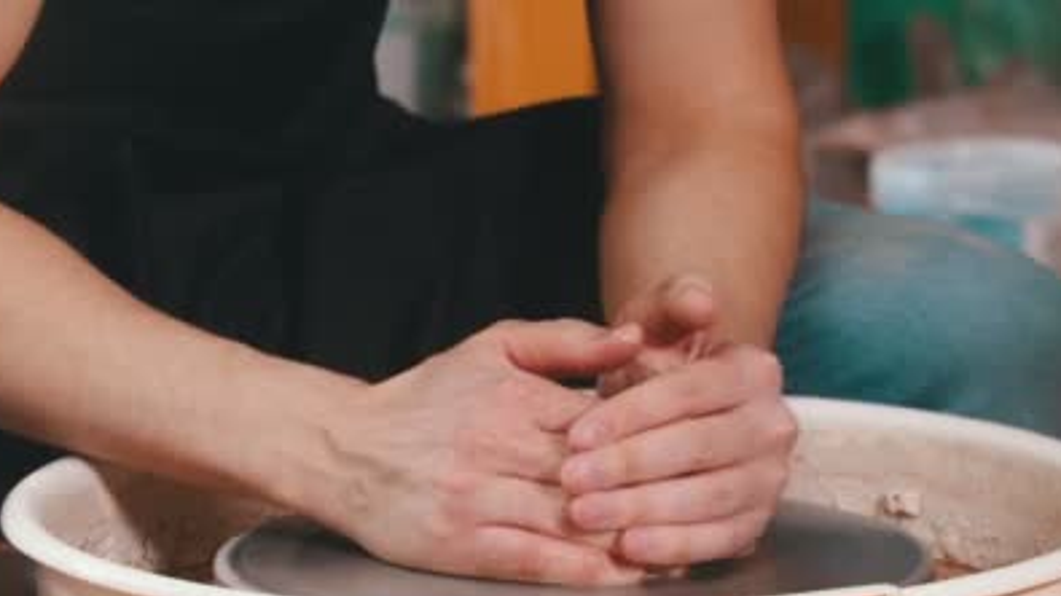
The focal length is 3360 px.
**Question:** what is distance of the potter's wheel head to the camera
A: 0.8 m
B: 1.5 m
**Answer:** B: 1.5 m

